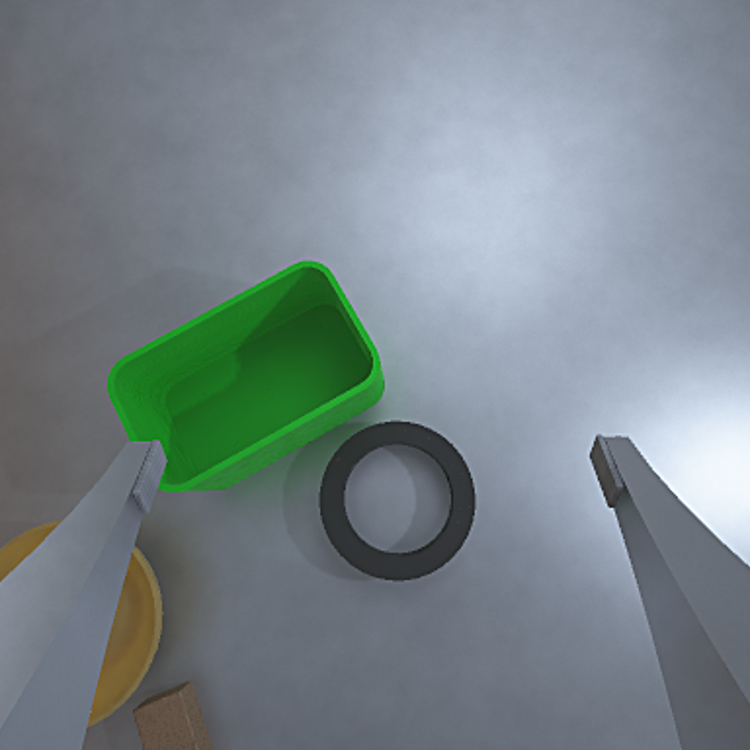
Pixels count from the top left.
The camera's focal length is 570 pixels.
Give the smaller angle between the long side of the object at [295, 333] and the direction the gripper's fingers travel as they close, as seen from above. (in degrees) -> 29 deg
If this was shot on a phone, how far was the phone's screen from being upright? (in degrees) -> 79 deg
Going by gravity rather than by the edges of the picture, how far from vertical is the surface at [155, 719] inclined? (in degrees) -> 90 deg
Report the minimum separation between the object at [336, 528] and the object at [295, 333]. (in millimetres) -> 14 millimetres
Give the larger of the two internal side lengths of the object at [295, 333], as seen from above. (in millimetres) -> 147 millimetres
